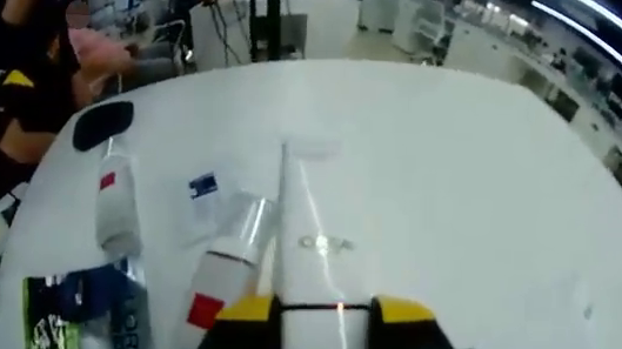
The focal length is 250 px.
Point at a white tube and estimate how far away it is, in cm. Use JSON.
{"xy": [321, 288], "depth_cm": 10.5}
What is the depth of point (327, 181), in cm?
17.0
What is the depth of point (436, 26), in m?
2.273
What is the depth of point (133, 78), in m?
0.860
